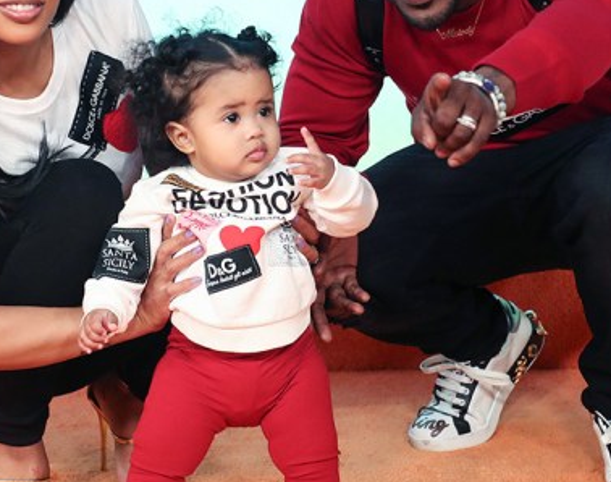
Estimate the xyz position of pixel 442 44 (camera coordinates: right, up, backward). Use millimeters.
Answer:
(217, 312, -2094)

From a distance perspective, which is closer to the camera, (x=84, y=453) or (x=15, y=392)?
(x=15, y=392)

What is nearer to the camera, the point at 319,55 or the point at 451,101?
the point at 451,101

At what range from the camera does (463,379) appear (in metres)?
2.37

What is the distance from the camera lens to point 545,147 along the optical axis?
2167mm

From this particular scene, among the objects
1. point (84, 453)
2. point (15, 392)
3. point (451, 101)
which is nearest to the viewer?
point (451, 101)

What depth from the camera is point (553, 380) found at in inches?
104

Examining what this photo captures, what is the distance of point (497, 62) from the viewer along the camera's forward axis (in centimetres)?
164

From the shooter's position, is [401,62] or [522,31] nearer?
[522,31]

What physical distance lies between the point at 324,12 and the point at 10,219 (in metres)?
0.63

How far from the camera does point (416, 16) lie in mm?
2001

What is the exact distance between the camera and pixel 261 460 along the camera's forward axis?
7.46 feet

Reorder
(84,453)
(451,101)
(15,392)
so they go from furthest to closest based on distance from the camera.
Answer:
(84,453), (15,392), (451,101)

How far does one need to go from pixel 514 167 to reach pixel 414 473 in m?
0.53

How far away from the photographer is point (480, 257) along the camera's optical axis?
7.49ft

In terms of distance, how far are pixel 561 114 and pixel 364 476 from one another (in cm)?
68

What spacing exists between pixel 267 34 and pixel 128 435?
75 centimetres

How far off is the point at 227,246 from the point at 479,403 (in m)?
0.77

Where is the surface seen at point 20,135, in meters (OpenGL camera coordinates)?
(-0.43, 0.16, -1.99)

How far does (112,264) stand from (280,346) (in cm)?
25

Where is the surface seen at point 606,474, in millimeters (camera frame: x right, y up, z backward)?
(464, -360, -2054)

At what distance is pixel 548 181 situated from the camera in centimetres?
216

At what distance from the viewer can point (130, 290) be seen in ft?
5.78
